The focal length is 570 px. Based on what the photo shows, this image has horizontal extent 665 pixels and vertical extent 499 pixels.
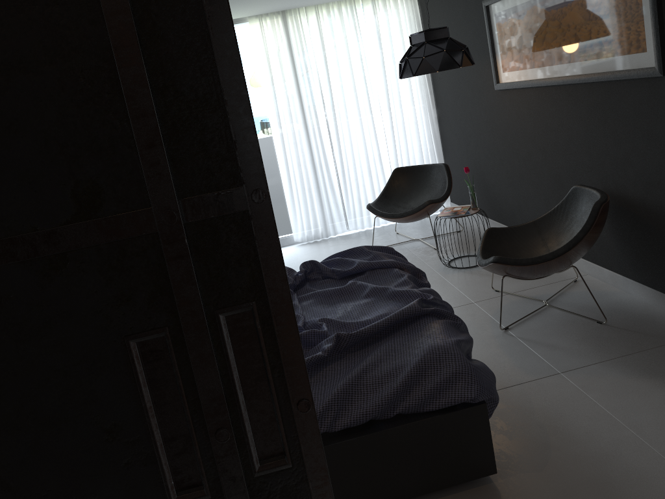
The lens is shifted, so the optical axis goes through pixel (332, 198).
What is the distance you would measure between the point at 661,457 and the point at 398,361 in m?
1.04

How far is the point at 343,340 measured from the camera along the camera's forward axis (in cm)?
239

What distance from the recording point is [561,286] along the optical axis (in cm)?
390

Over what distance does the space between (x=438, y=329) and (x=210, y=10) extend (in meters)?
1.91

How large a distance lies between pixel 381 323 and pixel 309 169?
400 centimetres

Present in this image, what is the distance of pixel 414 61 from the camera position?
4279 mm

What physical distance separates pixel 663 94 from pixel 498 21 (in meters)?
1.83

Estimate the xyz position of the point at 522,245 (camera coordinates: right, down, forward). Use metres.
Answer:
(1.27, 0.32, 3.84)

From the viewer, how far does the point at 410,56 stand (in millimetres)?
4320

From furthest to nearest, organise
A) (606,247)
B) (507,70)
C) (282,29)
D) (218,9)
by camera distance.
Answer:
(282,29) → (507,70) → (606,247) → (218,9)

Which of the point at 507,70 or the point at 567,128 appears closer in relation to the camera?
the point at 567,128

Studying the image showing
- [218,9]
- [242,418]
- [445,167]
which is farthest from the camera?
[445,167]

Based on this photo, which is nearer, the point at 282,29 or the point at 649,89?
the point at 649,89

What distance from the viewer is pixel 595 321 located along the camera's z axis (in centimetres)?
332

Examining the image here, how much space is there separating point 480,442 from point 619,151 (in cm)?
207

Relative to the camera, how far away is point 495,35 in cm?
462

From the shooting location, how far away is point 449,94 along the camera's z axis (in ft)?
19.5

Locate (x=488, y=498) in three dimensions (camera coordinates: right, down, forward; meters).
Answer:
(0.58, 1.11, 2.13)

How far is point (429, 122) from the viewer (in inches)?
254

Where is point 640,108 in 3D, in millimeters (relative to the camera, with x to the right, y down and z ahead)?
(1692, -494, 3149)

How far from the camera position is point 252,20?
595 centimetres

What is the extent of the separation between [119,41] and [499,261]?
9.55 ft

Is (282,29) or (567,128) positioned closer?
(567,128)
